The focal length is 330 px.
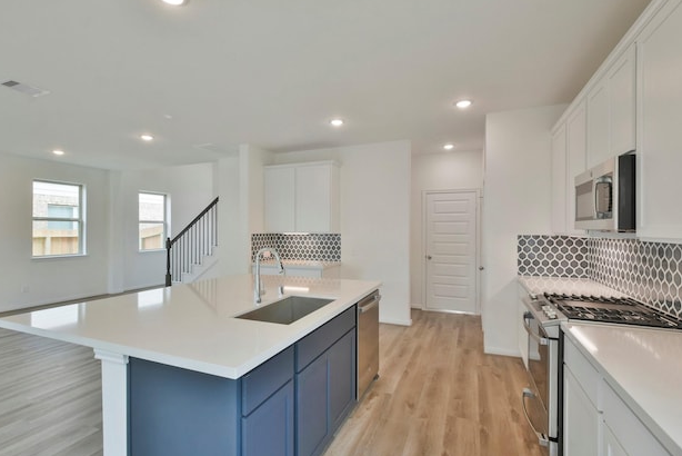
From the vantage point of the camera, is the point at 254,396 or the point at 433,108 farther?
the point at 433,108

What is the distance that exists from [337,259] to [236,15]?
146 inches

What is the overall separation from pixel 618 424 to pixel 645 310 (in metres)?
1.25

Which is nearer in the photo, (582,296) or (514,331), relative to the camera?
(582,296)

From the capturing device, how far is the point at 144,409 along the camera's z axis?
148cm

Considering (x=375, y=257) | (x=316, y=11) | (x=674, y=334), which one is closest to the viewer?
(x=674, y=334)

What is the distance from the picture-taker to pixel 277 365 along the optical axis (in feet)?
4.90

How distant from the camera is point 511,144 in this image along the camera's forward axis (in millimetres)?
3536

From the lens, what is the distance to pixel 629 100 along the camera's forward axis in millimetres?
1715

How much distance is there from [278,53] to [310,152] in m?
2.92

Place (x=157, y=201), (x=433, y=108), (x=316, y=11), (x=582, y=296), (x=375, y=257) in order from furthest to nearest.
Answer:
(x=157, y=201)
(x=375, y=257)
(x=433, y=108)
(x=582, y=296)
(x=316, y=11)

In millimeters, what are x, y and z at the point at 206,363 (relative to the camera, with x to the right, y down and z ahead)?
(-487, 488, 1177)

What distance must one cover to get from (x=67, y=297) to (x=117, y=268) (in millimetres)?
980

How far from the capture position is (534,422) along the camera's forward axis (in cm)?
205

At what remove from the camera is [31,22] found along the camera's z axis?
2.01 meters

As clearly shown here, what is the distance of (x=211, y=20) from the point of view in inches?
78.4

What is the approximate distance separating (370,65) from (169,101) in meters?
2.11

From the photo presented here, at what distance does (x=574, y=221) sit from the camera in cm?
253

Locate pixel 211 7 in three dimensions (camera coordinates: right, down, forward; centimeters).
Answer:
(-74, -127, 187)

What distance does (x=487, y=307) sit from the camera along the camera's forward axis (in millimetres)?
3675

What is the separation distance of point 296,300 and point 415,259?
369 centimetres

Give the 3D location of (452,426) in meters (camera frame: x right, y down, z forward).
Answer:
(0.80, 1.42, 2.33)

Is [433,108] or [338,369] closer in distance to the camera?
[338,369]
